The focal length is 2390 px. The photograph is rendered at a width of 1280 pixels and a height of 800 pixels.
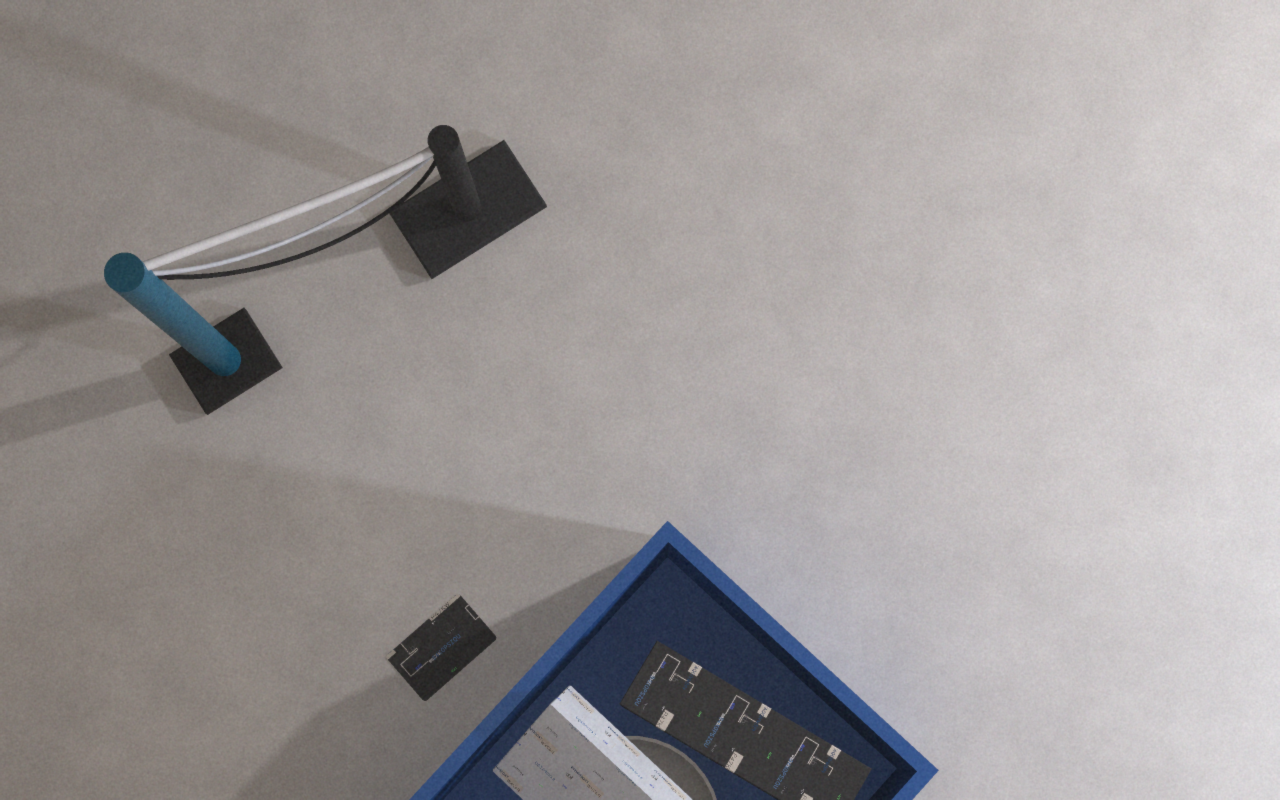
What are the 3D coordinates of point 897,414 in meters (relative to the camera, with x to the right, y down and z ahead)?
(0.232, 0.013, 2.151)

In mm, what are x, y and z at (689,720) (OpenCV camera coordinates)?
(40, 262, 1947)

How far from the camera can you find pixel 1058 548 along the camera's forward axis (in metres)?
2.13

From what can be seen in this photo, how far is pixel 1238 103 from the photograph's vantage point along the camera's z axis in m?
2.19

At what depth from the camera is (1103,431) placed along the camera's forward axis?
214.7 cm

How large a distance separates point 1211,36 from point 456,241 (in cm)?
72.0

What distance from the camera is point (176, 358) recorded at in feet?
7.04

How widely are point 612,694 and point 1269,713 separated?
582 mm

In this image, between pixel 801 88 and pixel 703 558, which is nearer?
pixel 703 558

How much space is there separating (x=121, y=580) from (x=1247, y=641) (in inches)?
39.58

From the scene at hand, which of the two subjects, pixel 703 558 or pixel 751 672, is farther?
pixel 751 672

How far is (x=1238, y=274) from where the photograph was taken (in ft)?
7.11

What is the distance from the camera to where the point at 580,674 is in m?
2.12

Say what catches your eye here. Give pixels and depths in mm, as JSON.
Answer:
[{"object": "card", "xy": [441, 647], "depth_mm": 2124}]

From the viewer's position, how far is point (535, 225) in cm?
217.7

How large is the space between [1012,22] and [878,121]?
0.512 feet

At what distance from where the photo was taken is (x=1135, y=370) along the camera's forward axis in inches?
84.84

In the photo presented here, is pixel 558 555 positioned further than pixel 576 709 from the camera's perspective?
Yes
